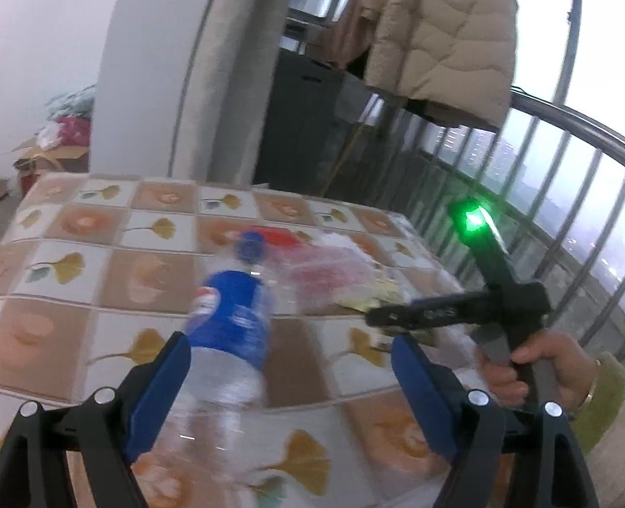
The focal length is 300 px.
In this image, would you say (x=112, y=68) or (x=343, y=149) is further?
(x=343, y=149)

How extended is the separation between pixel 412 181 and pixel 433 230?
30.8 centimetres

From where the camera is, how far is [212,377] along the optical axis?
147 millimetres

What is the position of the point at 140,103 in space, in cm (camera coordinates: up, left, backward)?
(46.9, 51.3, -70.1)

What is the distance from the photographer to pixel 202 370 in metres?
0.147

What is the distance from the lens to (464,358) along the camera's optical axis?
0.324m

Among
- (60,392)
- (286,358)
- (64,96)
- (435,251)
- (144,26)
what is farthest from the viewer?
(435,251)

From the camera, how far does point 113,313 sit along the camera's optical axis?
211 millimetres

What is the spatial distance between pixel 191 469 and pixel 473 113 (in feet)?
3.421

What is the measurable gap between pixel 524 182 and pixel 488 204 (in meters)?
0.204

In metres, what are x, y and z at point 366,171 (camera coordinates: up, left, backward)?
(0.536, -0.355, -1.838)

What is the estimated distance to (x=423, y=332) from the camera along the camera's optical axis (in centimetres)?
34.2

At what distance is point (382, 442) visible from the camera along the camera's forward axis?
0.651 feet

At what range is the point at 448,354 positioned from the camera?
322mm

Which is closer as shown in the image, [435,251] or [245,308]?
[245,308]

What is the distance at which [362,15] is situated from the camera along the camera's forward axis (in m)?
0.764

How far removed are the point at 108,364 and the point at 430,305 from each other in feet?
0.848

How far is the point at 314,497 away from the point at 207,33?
0.982 m

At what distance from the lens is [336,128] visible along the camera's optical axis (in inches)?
62.73

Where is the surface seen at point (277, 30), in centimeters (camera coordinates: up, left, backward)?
(70.3, 9.4, -72.6)

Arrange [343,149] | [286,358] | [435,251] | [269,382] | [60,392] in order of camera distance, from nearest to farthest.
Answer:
[60,392] → [269,382] → [286,358] → [435,251] → [343,149]

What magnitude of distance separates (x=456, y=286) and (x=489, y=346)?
0.292m

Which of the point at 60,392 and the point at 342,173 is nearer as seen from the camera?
the point at 60,392
